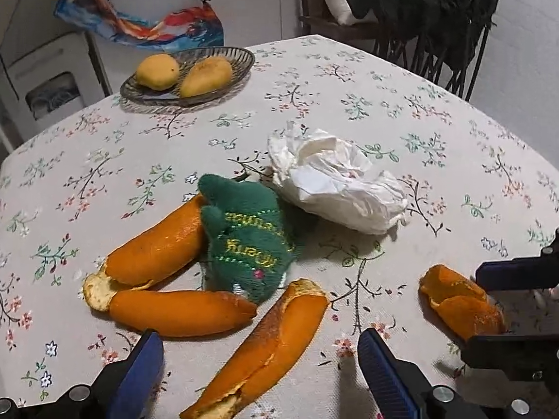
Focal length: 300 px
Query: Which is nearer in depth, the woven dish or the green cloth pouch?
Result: green cloth pouch
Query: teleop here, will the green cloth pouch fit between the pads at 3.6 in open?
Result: Yes
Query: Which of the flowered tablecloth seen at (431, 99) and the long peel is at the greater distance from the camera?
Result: flowered tablecloth
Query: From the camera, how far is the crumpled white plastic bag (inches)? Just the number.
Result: 5
